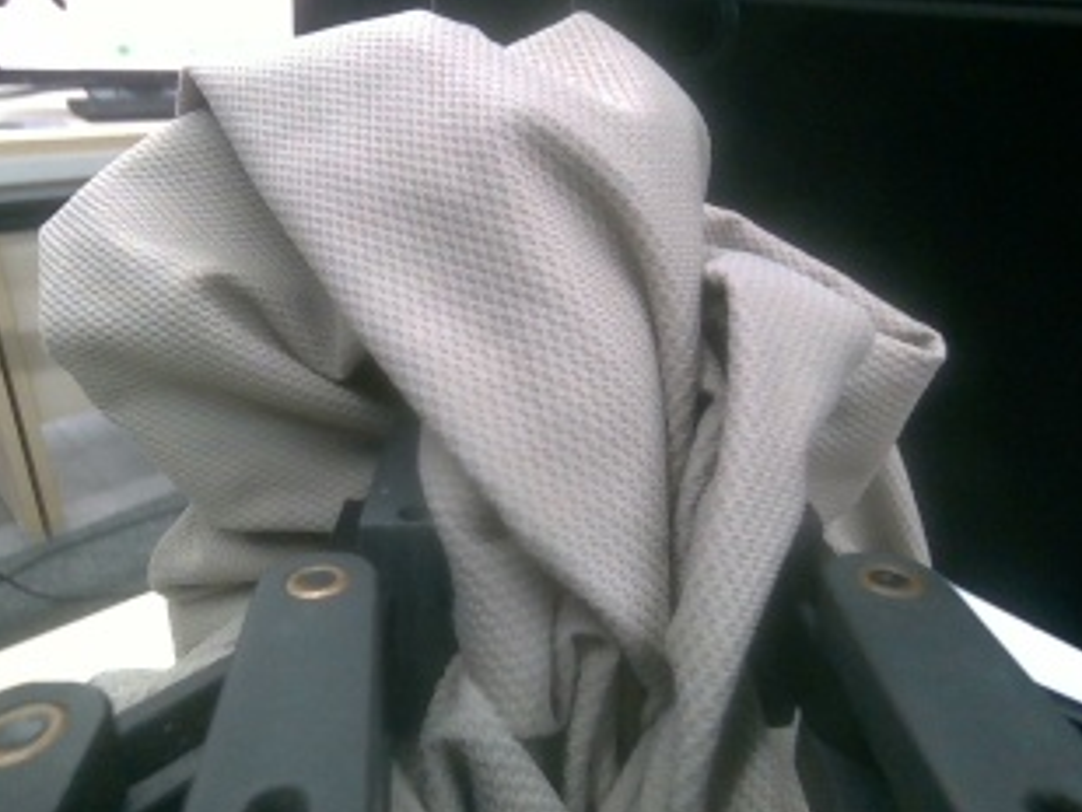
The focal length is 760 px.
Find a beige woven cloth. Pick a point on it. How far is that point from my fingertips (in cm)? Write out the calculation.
Where the fingertips would meet: at (552, 463), depth ≈ 11.4 cm
Beige woven cloth: at (411, 197), depth ≈ 8.1 cm
Forward = object depth - fingertip depth = 8.1 - 11.4 = -3.3 cm
Right of the fingertips ≈ -1.8 cm
Down from the fingertips ≈ -3.1 cm
Total distance = sqrt(forward^2 + right^2 + down^2) = sqrt((-3.3)^2 + (-1.8)^2 + (-3.1)^2) = 4.9 cm
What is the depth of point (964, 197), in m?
1.030
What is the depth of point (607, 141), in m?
0.083
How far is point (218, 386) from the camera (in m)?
0.095
